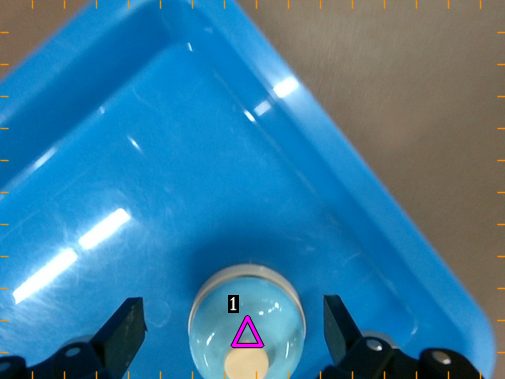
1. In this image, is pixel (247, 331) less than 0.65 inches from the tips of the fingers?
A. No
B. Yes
A
